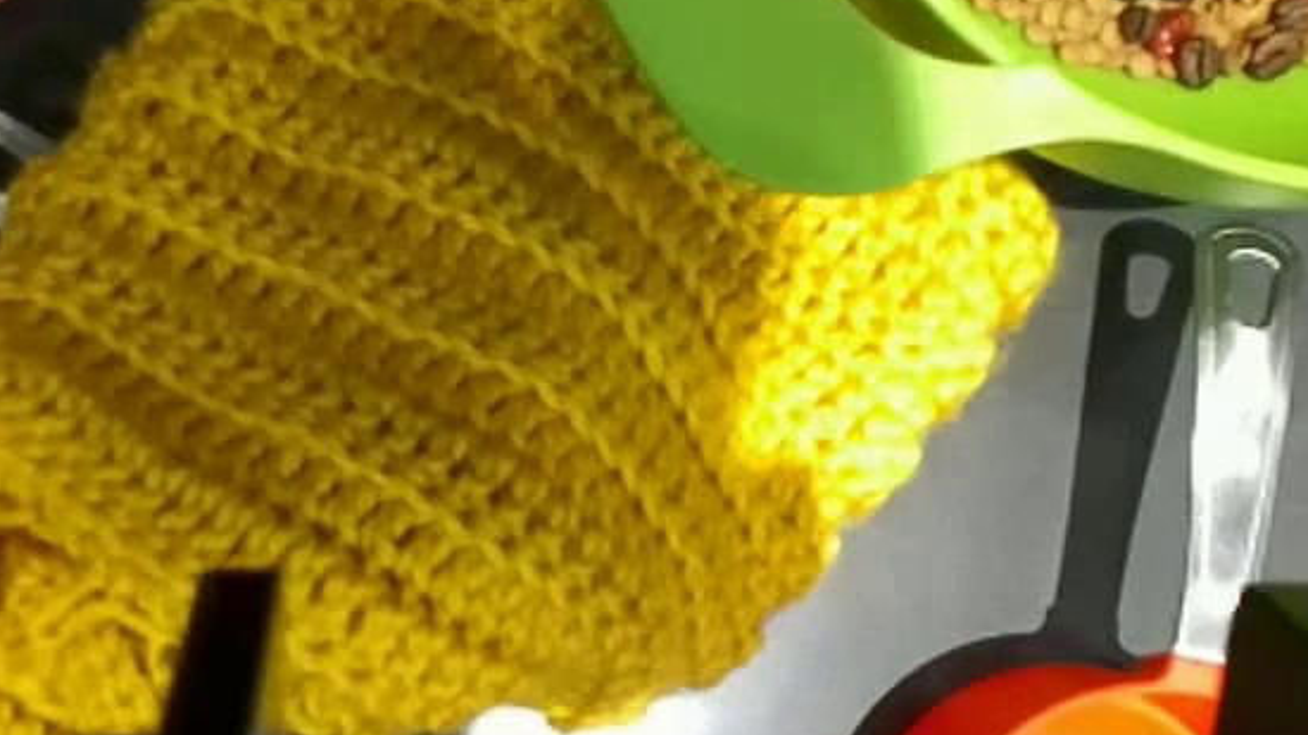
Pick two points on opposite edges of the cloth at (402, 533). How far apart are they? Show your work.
Actual size ≈ 13.5 cm
Edge pixels: (6, 231), (634, 710)
Size in the image = √((634 − 6)² + (710 − 231)²) = 790 px
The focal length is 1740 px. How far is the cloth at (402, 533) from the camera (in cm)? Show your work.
Depth = focal length × actual size / size in the image = 1740 × 13.5 / 790 = 29.7 cm
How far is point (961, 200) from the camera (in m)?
0.321
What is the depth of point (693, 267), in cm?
30.4
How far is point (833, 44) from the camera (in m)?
0.270
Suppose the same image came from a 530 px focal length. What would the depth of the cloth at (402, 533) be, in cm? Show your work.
Depth = focal length × actual size / size in the image = 530 × 13.5 / 790 = 9.1 cm
